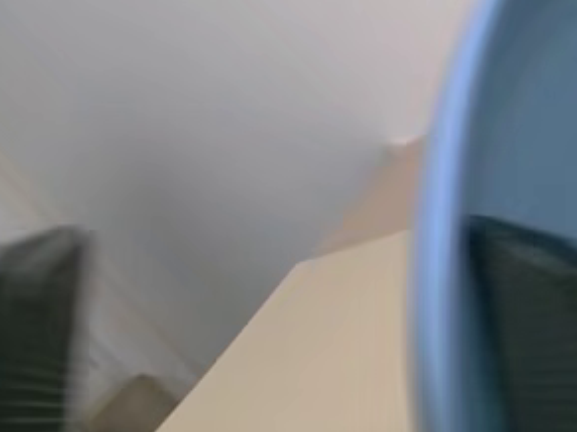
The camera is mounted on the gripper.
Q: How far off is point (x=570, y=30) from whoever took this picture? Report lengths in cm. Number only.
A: 13.8
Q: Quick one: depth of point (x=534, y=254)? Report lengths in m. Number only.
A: 0.087
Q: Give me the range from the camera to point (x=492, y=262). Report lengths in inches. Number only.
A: 3.5
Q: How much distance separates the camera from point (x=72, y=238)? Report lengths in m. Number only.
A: 0.095
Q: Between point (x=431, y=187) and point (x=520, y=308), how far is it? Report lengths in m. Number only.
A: 0.020
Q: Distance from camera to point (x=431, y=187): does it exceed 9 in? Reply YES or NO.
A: NO
